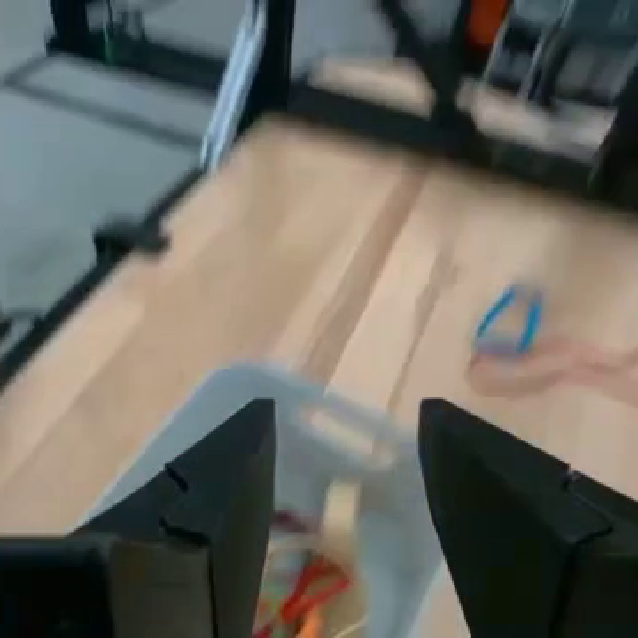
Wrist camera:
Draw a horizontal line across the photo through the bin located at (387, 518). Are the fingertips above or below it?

above

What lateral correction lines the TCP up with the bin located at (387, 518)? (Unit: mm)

41 mm to the right

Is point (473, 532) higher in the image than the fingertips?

no

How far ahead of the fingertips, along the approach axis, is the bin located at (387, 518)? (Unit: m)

roughly 0.154 m

